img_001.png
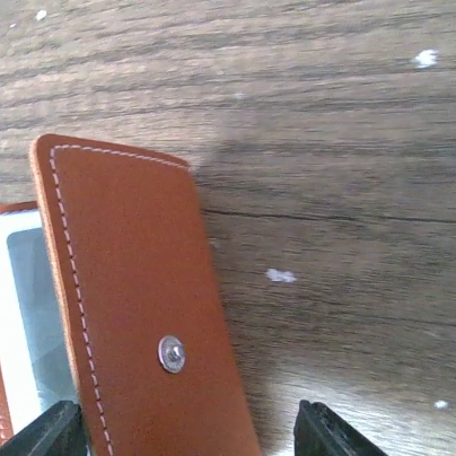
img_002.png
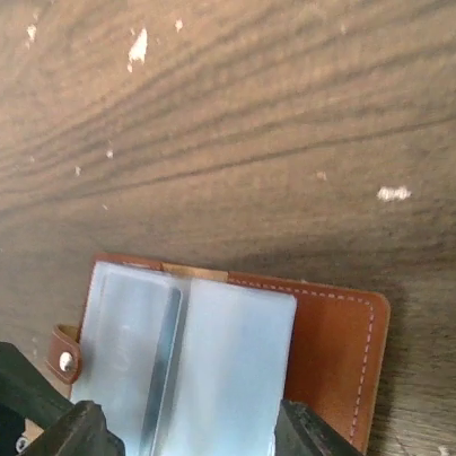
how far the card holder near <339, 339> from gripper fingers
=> 5.7 cm
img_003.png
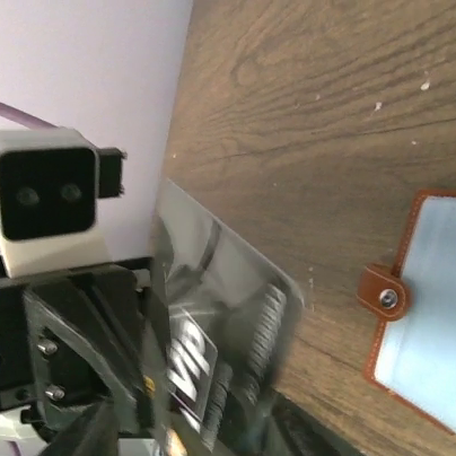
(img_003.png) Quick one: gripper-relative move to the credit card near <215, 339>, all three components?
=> right by 0.5 cm, up by 1.4 cm, forward by 1.4 cm
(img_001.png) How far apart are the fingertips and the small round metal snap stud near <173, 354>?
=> 2.3 cm
